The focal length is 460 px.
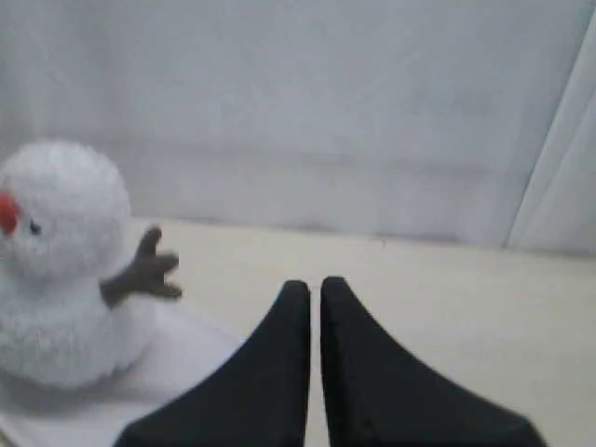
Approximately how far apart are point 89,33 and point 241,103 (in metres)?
0.224

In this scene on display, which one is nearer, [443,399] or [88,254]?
[443,399]

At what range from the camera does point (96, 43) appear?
639mm

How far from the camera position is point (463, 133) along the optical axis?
0.688 m

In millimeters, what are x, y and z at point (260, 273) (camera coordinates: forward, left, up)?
(598, 48, -89)

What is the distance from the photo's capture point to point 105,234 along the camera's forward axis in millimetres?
355

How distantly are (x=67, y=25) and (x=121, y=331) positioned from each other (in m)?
0.455

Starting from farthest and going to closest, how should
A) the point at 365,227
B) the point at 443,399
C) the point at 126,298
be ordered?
the point at 365,227 → the point at 126,298 → the point at 443,399

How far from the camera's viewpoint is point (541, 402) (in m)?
0.432

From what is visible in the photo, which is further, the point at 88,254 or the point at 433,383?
the point at 88,254

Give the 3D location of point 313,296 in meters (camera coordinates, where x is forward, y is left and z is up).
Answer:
(0.109, -0.004, -0.022)

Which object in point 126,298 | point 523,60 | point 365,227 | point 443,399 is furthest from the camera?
point 365,227

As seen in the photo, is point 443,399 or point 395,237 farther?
point 395,237

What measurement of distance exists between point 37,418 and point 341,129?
0.505 m

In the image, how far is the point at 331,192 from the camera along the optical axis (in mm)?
722

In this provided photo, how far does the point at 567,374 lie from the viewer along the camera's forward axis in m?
0.472

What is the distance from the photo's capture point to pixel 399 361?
0.247ft

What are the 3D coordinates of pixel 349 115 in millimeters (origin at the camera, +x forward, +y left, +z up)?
(677, -77, 133)

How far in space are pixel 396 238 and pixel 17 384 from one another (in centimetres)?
54.1

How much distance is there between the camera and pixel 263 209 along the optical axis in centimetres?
73.1

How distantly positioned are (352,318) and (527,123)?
0.691 m

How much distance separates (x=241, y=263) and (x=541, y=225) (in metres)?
0.483

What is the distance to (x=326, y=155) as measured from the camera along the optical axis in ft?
2.295
